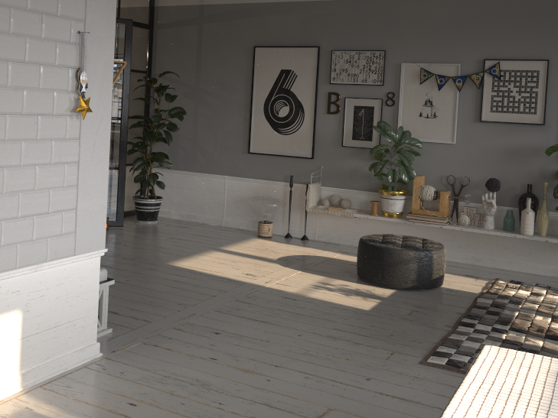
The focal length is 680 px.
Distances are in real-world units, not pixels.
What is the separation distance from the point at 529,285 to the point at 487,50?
2.23 m

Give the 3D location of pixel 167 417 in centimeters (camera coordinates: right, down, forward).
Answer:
(-50, 93, 313)

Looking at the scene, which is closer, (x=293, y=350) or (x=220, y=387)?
(x=220, y=387)

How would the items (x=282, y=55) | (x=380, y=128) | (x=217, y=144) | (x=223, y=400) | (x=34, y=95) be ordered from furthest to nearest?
1. (x=217, y=144)
2. (x=282, y=55)
3. (x=380, y=128)
4. (x=223, y=400)
5. (x=34, y=95)

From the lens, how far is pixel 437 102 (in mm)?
6779

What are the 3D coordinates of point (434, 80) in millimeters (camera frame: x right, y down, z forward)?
(1554, -1287, 6768)

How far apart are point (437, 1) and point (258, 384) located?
15.2 ft

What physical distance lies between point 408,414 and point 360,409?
23 cm

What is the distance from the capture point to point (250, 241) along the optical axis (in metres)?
7.21

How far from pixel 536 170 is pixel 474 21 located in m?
1.55

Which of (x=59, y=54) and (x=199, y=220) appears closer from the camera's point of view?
(x=59, y=54)

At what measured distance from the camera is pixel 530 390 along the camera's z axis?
5.44ft

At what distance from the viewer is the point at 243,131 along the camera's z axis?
7.81m

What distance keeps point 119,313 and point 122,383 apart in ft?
3.71

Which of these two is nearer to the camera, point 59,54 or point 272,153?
point 59,54

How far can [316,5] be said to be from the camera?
23.8 ft

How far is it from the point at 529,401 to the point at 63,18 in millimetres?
2617

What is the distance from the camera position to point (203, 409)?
10.6ft

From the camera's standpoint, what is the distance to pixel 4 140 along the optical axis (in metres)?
2.96

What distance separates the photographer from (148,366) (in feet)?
12.1

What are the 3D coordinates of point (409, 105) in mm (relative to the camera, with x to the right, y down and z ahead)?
(1325, -1055, 6908)

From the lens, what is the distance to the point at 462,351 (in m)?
4.21

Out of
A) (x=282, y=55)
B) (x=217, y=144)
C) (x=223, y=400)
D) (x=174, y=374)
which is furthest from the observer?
(x=217, y=144)
